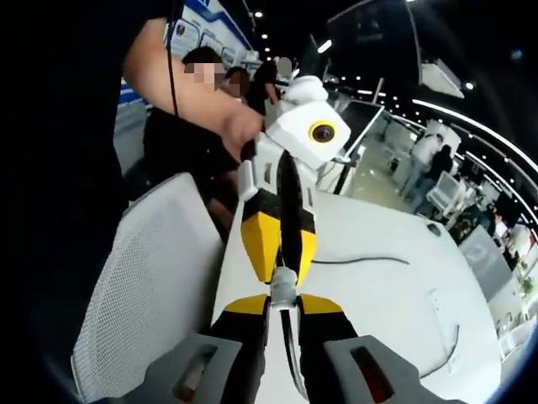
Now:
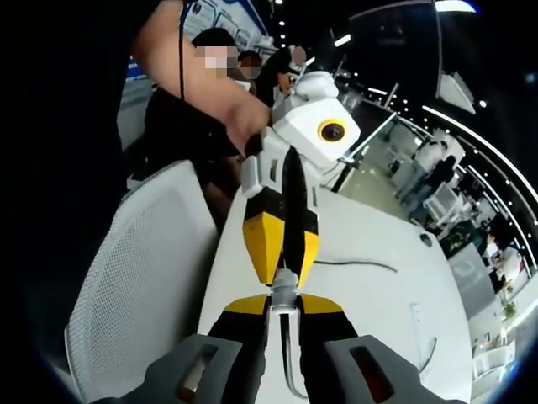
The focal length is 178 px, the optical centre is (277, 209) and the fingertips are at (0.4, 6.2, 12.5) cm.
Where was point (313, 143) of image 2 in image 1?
[305, 145]
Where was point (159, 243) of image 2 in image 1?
[164, 253]
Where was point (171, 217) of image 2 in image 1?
[175, 228]
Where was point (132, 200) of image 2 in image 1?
[134, 213]
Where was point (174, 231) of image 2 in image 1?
[178, 242]
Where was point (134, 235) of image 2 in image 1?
[139, 246]
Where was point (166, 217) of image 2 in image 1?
[170, 228]
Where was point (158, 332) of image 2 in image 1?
[169, 342]
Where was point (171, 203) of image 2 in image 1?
[174, 214]
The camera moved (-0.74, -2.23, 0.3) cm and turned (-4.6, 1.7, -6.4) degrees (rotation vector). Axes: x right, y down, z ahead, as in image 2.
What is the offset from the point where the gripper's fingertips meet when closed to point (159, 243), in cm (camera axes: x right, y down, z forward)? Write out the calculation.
Match in image 1: (164, 253)
Lens distortion: significant, but it mostly cancels in the depth
Corrected for the turn = (164, 253) rotated by (4.6, -1.7, 6.4) degrees = (155, 226)
Disparity in y = 226 - 243 = -17 px
Pixels from centre = 226 - 209 = 17 px
Depth = (focal length * move down - pixels from centre * move ahead) / disparity = (178 * (-2.23) - 17 * 0.3) / (-17) = (-396.94 - 5.1) / (-17) = -402.04 / (-17) = 23.6 cm
Right of the camera ≈ -18.8 cm
Down from the camera ≈ 5.5 cm
From the fingertips = (right, down, depth) - fingertips = (-18.8, 5.5, 23.6) - (0.4, 6.2, 12.5) = (-19.2, -0.7, 11.1) cm
Would closing now pinch that exact spot? no
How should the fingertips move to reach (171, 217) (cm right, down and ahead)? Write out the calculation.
Match in image 1: (175, 228)
Lens distortion: significant, but it mostly cancels in the depth
Corrected for the turn = (175, 228) rotated by (4.6, -1.7, 6.4) degrees = (167, 202)
Disparity in y = 202 - 217 = -15 px
Pixels from centre = 202 - 209 = -7 px
Depth = (focal length * move down - pixels from centre * move ahead) / disparity = (178 * (-2.23) - (-7) * 0.3) / (-15) = (-396.94 - (-2.1)) / (-15) = -394.84 / (-15) = 26.3 cm
Right of the camera ≈ -17.7 cm
Down from the camera ≈ 1.4 cm
From the fingertips = (right, down, depth) - fingertips = (-17.7, 1.4, 26.3) - (0.4, 6.2, 12.5) = (-18.1, -4.8, 13.8) cm
Would closing now pinch that exact spot? no
